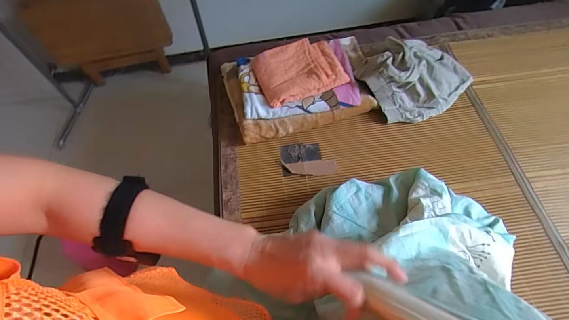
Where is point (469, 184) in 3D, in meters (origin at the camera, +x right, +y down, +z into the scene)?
(0.459, 0.062, 0.799)

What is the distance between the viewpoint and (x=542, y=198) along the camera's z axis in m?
0.763

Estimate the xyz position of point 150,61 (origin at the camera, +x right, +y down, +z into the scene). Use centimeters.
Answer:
(-69.3, -51.3, 167.4)

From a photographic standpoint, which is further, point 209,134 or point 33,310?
point 209,134

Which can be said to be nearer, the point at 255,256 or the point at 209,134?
the point at 255,256

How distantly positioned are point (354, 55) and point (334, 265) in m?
0.871

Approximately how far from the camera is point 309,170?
0.866 m

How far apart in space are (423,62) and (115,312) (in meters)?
0.926

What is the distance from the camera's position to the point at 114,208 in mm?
306

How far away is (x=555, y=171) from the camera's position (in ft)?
2.617

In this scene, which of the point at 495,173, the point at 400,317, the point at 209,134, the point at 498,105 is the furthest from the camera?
the point at 209,134

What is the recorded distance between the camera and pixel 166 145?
6.855 ft

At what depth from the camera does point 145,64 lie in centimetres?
169.0

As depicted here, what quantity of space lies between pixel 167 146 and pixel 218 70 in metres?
1.183

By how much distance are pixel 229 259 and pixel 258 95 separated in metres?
0.630

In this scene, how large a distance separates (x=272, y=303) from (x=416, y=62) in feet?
2.326

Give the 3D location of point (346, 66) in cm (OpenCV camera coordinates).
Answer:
(17.9, -27.0, 93.0)

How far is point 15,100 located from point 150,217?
1.856m

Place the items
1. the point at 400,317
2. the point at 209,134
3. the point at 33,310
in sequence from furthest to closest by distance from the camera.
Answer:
the point at 209,134 > the point at 400,317 > the point at 33,310

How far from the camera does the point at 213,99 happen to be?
1.050 m

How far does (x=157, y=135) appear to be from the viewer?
204.1 cm

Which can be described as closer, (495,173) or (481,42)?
(495,173)

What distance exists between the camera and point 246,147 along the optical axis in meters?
0.894
